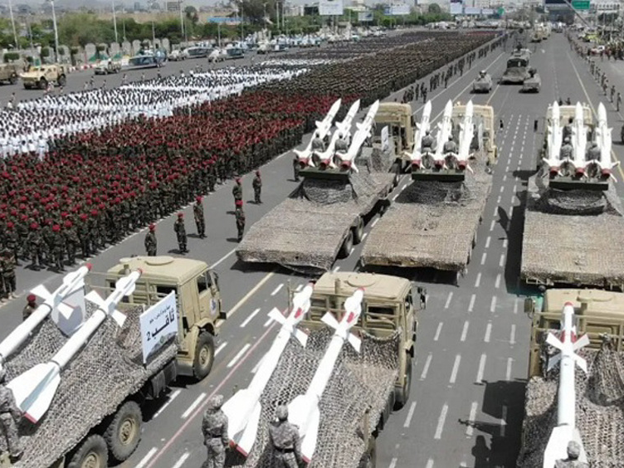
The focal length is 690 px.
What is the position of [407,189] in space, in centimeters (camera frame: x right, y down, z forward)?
(290, -136, 2112)

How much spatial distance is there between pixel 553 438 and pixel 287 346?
3752mm

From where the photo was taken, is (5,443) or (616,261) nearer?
(5,443)

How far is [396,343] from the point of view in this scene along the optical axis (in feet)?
36.9

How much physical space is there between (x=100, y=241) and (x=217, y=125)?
48.5 ft

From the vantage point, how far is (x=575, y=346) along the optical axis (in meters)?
9.22

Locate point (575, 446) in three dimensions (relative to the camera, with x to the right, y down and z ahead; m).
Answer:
(2.54, 2.05, 6.67)

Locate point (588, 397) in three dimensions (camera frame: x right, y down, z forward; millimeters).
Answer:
(3687, 2183, 9211)

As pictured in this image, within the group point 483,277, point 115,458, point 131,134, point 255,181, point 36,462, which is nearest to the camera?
point 36,462

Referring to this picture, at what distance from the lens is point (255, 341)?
14899 mm

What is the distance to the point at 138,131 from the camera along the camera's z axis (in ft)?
109

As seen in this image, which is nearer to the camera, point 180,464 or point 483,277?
point 180,464

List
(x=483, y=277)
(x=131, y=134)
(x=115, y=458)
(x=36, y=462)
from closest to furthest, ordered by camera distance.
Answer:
(x=36, y=462) < (x=115, y=458) < (x=483, y=277) < (x=131, y=134)

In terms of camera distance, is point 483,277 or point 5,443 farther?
point 483,277

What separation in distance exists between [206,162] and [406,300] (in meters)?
16.5

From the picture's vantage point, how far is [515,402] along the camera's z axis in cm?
1246

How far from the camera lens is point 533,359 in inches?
426

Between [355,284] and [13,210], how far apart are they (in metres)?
12.8

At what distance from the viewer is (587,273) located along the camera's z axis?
1548 cm

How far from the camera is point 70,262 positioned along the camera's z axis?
19.6 m

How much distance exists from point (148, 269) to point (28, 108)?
3638 centimetres

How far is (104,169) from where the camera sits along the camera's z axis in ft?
85.1

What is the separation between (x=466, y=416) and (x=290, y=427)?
18.2 feet
